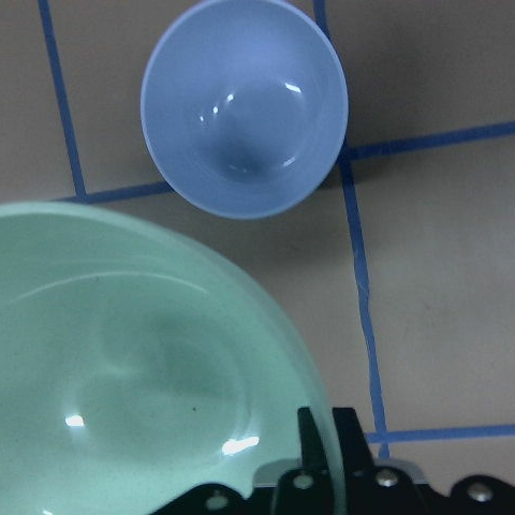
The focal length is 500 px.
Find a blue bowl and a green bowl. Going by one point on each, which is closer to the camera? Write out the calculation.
Blue bowl: at (244, 106), depth ≈ 38.2 cm
Green bowl: at (105, 364), depth ≈ 19.4 cm
Comparison: 19.4 < 38.2
Closer to the camera: green bowl
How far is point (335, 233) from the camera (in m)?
0.407
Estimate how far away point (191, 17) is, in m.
0.327
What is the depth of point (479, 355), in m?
0.400
